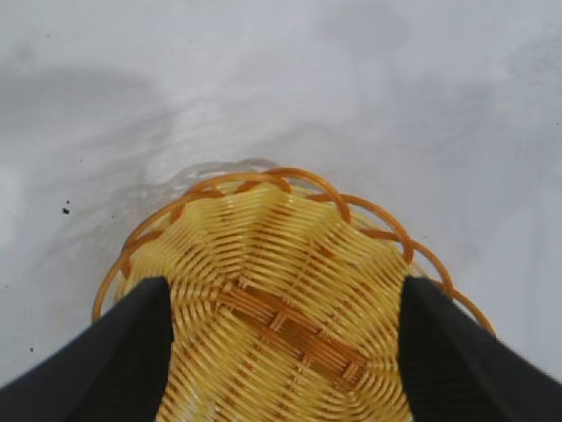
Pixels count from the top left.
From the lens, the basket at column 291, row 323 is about 22.5 cm away.
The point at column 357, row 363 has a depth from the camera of 23.2 cm.
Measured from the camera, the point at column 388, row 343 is 23.1 cm away.
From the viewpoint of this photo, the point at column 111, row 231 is 23.5 cm away.
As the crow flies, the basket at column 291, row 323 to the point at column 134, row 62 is 12.7 cm.
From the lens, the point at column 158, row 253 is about 21.2 cm away.
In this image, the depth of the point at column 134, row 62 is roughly 23.0 cm.
